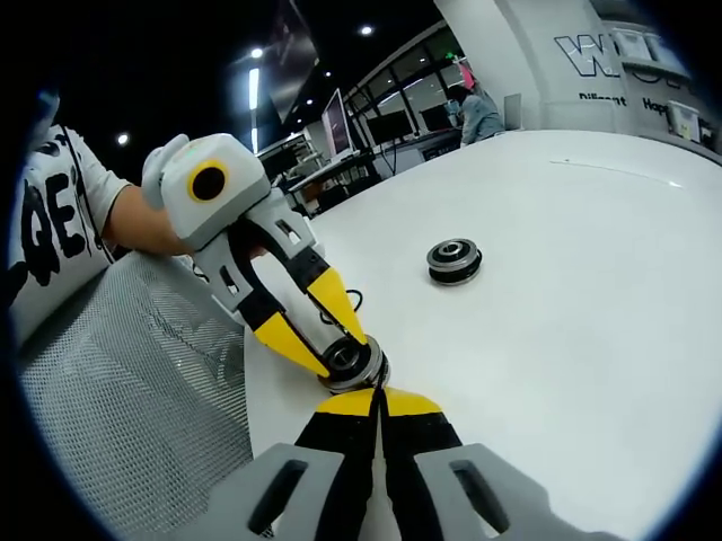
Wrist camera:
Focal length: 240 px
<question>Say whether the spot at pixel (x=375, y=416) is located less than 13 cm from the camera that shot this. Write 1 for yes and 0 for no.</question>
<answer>1</answer>
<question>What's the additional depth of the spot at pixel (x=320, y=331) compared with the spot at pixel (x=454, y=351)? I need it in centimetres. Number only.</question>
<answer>6.8</answer>
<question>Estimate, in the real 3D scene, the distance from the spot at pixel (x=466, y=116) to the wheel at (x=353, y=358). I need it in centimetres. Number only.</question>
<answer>216.4</answer>
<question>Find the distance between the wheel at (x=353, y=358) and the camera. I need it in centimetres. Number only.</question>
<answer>12.8</answer>
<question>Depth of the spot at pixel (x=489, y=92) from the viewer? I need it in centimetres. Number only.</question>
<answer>160.7</answer>
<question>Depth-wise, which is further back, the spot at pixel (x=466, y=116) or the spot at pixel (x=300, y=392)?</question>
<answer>spot at pixel (x=466, y=116)</answer>
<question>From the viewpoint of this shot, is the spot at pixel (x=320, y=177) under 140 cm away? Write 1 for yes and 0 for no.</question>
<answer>1</answer>
